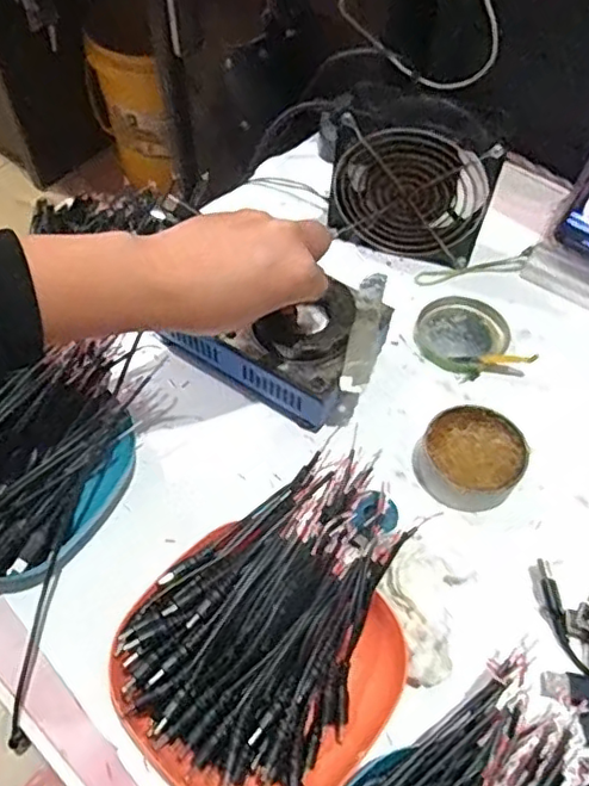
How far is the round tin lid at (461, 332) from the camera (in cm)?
51.5
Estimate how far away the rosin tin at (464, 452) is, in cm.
44.1
